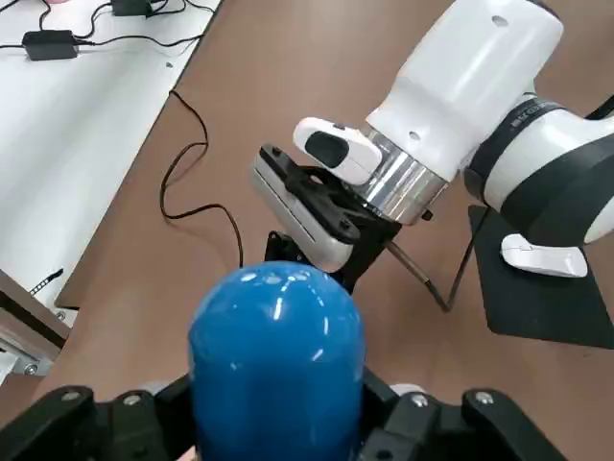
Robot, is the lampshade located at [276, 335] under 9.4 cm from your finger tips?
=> Yes.
